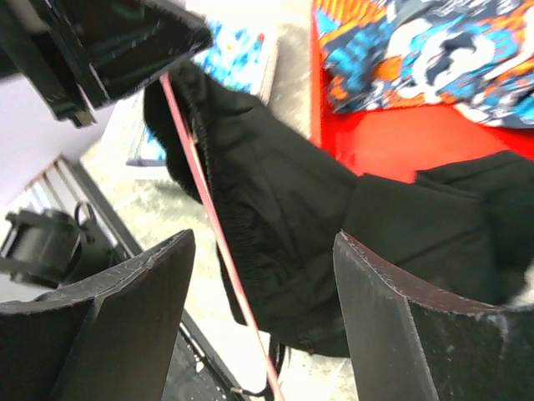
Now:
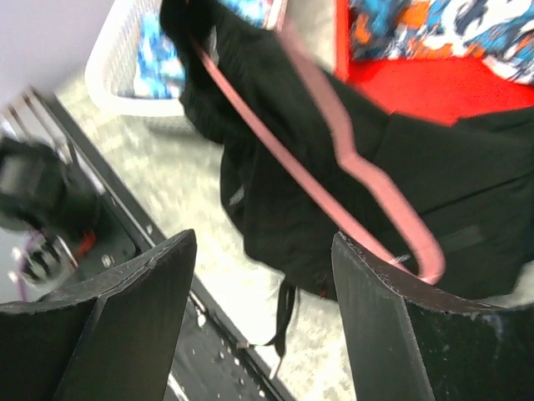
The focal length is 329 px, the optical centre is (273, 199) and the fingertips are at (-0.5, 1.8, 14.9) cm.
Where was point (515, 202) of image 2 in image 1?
[469, 254]
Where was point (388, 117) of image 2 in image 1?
[356, 178]
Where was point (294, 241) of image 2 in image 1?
[277, 306]
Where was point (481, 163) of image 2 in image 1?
[436, 216]
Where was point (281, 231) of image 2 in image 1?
[265, 297]
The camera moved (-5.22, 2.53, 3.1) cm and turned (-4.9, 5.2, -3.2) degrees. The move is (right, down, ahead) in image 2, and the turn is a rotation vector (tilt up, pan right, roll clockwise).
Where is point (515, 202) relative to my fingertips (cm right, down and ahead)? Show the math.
Match in image 1: (469, 254)
Lens distortion: small
Corrected for the turn = (469, 254) rotated by (4.9, -5.2, 3.2) degrees = (426, 233)
Shift in x = 426 − 515 = -89 px
Pixels from centre = 426 − 273 = 153 px
Depth = (focal length × move right − pixels from centre × move ahead) ÷ shift = (329 × (-5.22) − 153 × 3.1) ÷ (-89) = (-1717.38 − 474.3) ÷ (-89) = -2191.68 ÷ (-89) = 24.6 cm
Right of the camera ≈ 18.4 cm
Down from the camera ≈ 0.3 cm
Offset = (right, down, depth) − fingertips = (18.4, 0.3, 24.6) − (-0.5, 1.8, 14.9) = (18.9, -1.5, 9.7) cm
Would the fingertips close on that exact spot? no
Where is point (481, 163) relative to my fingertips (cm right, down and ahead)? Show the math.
Match in image 1: (436, 216)
Lens distortion: small
Corrected for the turn = (436, 216) rotated by (4.9, -5.2, 3.2) degrees = (400, 196)
Shift in x = 400 − 481 = -81 px
Pixels from centre = 400 − 273 = 127 px
Depth = (focal length × move right − pixels from centre × move ahead) ÷ shift = (329 × (-5.22) − 127 × 3.1) ÷ (-81) = (-1717.38 − 393.7) ÷ (-81) = -2111.08 ÷ (-81) = 26.1 cm
Right of the camera ≈ 16.8 cm
Down from the camera ≈ -2.9 cm
Offset = (right, down, depth) − fingertips = (16.8, -2.9, 26.1) − (-0.5, 1.8, 14.9) = (17.3, -4.7, 11.2) cm
Would the fingertips close on that exact spot? no
